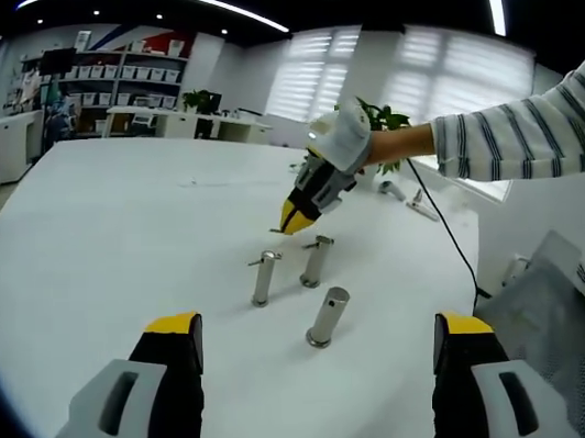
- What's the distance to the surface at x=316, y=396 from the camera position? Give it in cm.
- Looks like 15.1 cm.
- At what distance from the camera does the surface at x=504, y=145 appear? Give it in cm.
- Approximately 20.3 cm.
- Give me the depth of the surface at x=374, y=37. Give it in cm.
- It's 236.9 cm away.
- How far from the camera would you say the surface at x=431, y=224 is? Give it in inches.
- Depth: 28.5 in.
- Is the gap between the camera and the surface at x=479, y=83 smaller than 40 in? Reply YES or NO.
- NO
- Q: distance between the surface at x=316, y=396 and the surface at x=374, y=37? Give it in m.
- It comes to 3.628 m.
